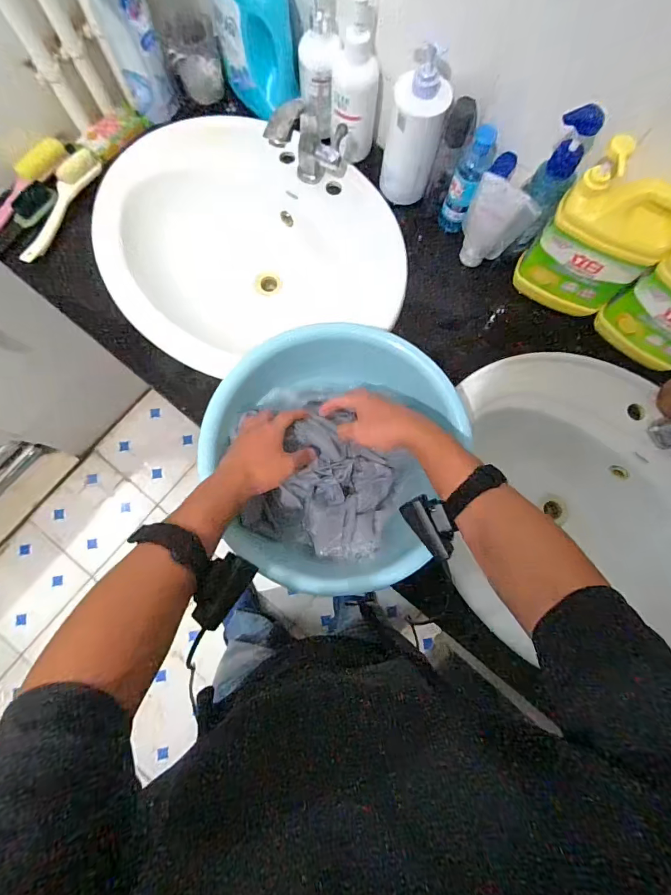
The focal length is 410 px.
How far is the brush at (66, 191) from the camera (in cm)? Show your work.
Edge pixels: (92, 151), (19, 258)
Actual span across the line of sight ≈ 21.2 cm
Apparent span = √((92 - 19)² + (258 - 151)²) = 130 px
Depth = focal length · actual span / apparent span = 410 · 21.2 / 130 = 66.9 cm
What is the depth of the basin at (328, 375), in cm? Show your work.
Edge pixels: (198, 444), (471, 444)
Actual span across the line of sight ≈ 36.7 cm
Apparent span = 471 - 198 = 273 px
Depth = focal length · actual span / apparent span = 410 · 36.7 / 273 = 55.1 cm
